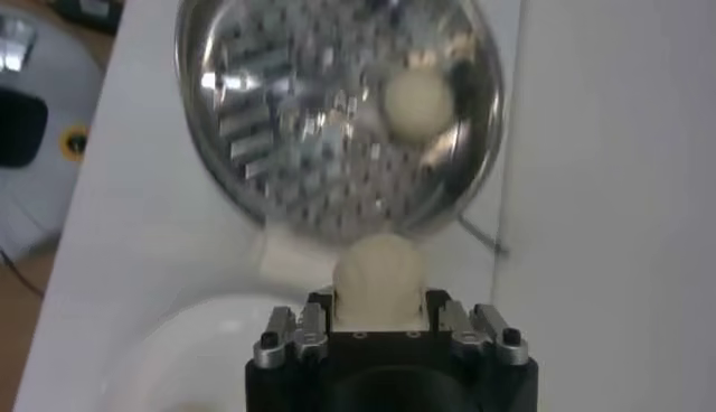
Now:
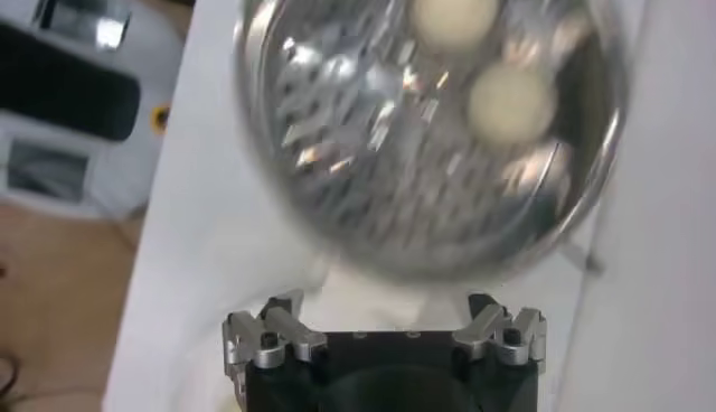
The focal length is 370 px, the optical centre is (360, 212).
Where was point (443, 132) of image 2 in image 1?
[363, 133]
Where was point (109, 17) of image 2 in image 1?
[8, 37]
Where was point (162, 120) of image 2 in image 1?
[75, 145]
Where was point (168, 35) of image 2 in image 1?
[84, 59]
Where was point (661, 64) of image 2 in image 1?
[534, 88]
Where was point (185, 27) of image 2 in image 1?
[99, 53]
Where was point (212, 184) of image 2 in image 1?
[141, 194]
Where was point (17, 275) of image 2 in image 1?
out of view
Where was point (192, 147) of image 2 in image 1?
[120, 157]
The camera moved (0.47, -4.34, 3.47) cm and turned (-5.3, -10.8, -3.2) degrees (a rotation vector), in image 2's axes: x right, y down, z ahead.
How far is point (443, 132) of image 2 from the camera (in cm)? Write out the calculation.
In image 1: (363, 133)
Lens distortion: small
With the camera's turn undone = (363, 133) rotated by (5.3, 10.8, 3.2) degrees = (440, 97)
Disparity in y = 97 - 132 = -35 px
Pixels from centre = 97 - 212 = -115 px
Depth = (focal length × move down - pixels from centre × move ahead) / disparity = (370 × (-4.34) - (-115) × 3.47) / (-35) = (-1605.8 - (-399.05)) / (-35) = -1206.75 / (-35) = 34.5 cm
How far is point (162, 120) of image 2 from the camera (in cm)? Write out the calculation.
In image 1: (75, 145)
Lens distortion: small
With the camera's turn undone = (75, 145) rotated by (5.3, 10.8, 3.2) degrees = (173, 106)
Disparity in y = 106 - 120 = -14 px
Pixels from centre = 106 - 212 = -106 px
Depth = (focal length × move down - pixels from centre × move ahead) / disparity = (370 × (-4.34) - (-106) × 3.47) / (-14) = (-1605.8 - (-367.82)) / (-14) = -1237.98 / (-14) = 88.4 cm
